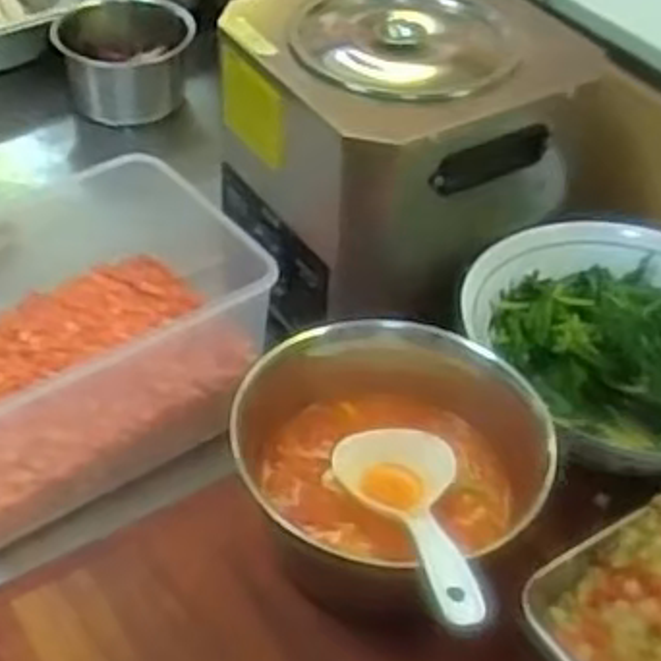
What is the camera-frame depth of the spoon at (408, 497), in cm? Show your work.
Edge pixels: (353, 434), (491, 623)
Actual span across the line of sight ≈ 12.7 cm
Apparent span = √((491 - 353)² + (623 - 434)²) = 234 px
Focal length ≈ 1160 px
Distance = focal length · actual span / apparent span = 1160 · 12.7 / 234 = 63.0 cm
